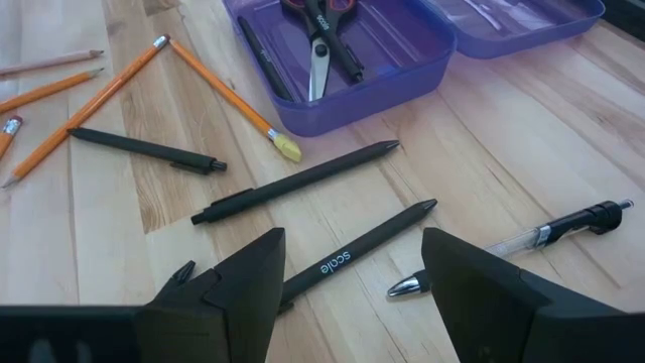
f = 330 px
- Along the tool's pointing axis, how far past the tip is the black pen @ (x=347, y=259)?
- 6.1 centimetres
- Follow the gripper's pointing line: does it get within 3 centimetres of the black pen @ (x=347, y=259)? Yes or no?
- No
